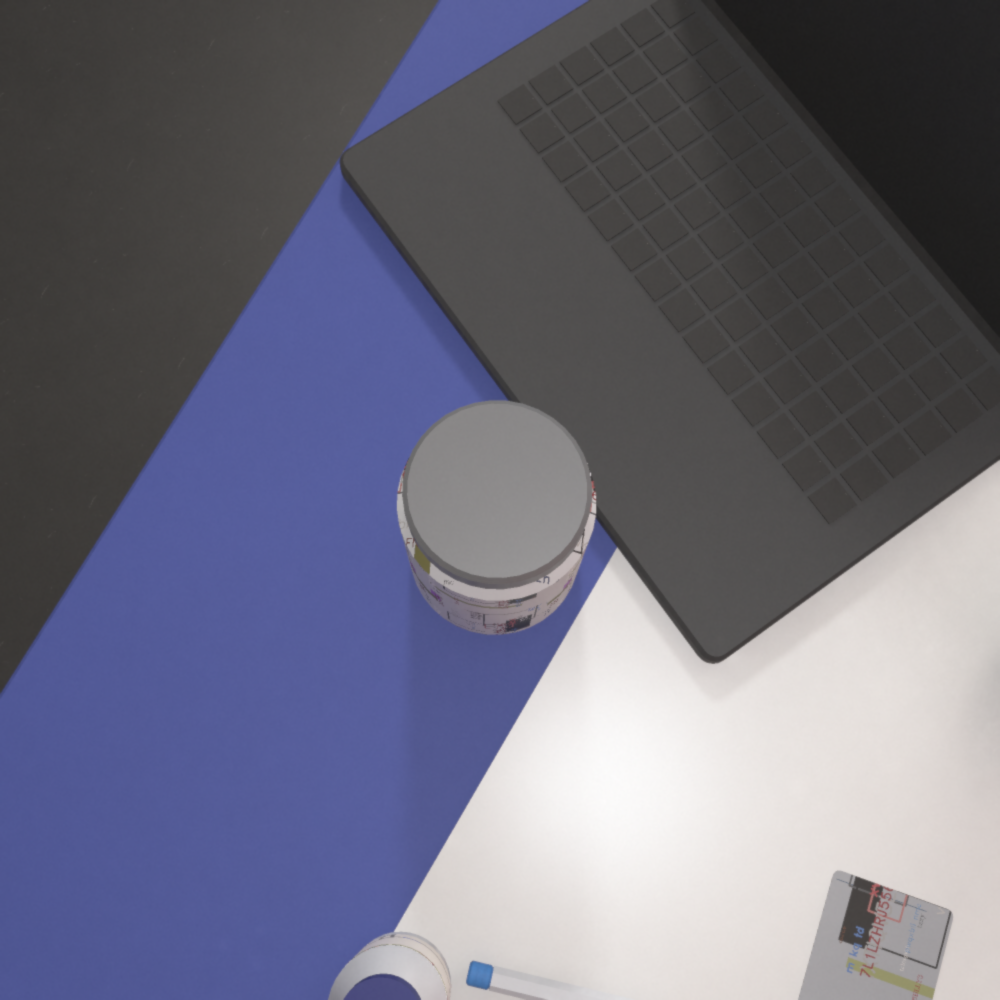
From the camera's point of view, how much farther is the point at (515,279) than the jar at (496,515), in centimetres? About 13.4 cm
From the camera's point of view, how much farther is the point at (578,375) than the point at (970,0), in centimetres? About 9.3 cm
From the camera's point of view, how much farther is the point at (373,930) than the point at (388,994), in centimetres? About 11.2 cm
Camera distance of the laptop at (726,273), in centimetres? About 62.1 cm
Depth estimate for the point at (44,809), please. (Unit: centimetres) About 56.9 cm
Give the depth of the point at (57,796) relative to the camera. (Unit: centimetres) About 57.1 cm
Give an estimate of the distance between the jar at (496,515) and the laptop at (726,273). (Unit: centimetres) About 20.9 cm
